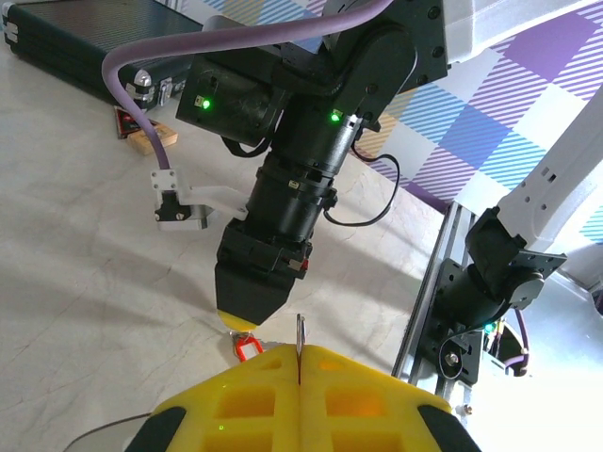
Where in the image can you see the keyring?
(300, 334)

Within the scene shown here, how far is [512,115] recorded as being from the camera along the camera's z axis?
0.627 m

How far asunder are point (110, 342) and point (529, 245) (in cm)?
38.4

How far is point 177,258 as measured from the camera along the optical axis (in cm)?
37.2

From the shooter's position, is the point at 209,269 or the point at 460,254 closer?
the point at 209,269

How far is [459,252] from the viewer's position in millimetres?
595

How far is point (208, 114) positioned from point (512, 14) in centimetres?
18.7

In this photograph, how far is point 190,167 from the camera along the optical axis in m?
0.484

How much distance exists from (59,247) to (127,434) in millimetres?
176

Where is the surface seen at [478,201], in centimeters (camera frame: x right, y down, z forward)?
(35.2, -5.1, 71.2)

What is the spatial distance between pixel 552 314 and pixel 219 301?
21.50 inches

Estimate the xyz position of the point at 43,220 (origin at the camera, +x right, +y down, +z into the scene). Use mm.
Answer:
(-235, -6, 342)

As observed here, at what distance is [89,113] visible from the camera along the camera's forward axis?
1.585 ft

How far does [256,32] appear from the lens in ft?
0.571

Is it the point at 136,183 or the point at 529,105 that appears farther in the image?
the point at 529,105

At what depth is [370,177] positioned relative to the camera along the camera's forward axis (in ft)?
2.176

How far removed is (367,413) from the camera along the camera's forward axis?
2.91 inches

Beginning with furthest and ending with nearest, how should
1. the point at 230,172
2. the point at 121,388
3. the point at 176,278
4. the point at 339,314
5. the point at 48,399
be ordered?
the point at 230,172, the point at 339,314, the point at 176,278, the point at 121,388, the point at 48,399
